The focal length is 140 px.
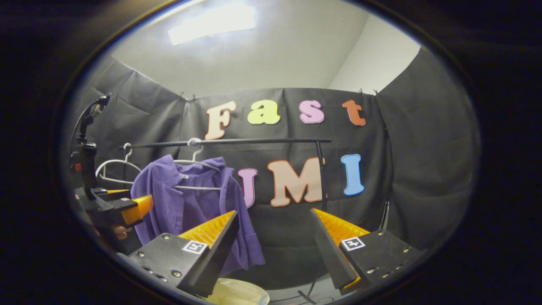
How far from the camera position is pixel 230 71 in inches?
64.95

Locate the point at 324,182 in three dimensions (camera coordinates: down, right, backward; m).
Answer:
(0.112, 0.196, -0.465)

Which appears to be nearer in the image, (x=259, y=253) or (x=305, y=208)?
(x=259, y=253)

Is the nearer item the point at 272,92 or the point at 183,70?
the point at 272,92

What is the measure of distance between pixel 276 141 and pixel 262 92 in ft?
2.503

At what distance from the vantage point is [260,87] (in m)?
2.185

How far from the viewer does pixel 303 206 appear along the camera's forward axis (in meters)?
0.720

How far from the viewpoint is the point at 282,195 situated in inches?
28.99

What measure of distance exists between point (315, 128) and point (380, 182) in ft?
2.130

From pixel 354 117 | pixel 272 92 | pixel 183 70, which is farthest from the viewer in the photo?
pixel 183 70

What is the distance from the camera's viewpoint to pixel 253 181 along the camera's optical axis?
0.771 m

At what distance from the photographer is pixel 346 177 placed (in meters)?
0.737

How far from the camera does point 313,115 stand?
90.1cm

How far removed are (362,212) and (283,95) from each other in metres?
1.141

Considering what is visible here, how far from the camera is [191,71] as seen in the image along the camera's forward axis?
137.5 cm

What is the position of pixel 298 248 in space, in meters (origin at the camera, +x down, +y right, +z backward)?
(0.651, 0.164, -0.637)

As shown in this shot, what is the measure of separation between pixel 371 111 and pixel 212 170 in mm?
1250
